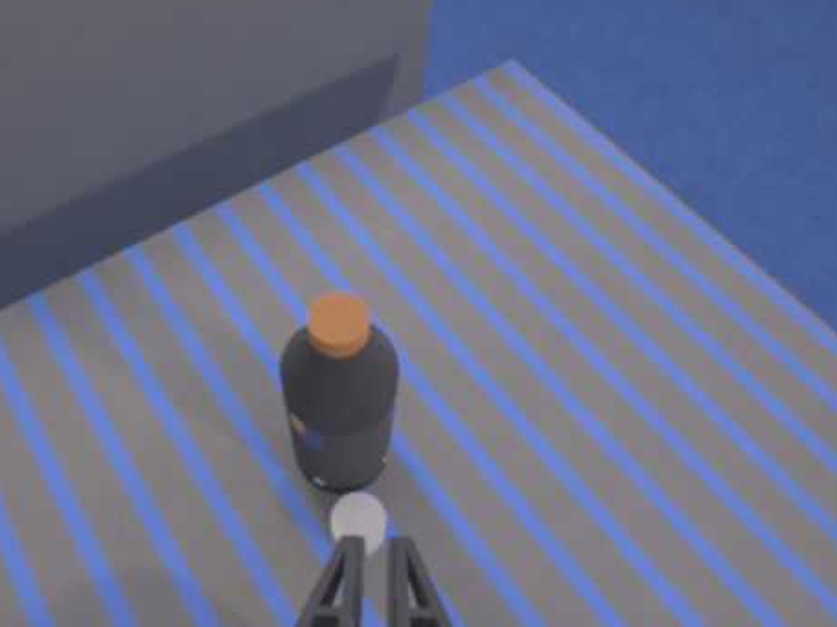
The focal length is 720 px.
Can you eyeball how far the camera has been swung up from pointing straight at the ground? 31 deg
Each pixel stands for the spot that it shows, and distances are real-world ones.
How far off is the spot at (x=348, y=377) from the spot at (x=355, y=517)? 13.2 cm
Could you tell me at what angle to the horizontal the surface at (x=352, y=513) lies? 0 deg
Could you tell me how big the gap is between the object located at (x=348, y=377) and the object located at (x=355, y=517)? 0.6 cm
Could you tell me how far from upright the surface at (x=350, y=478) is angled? 0 deg
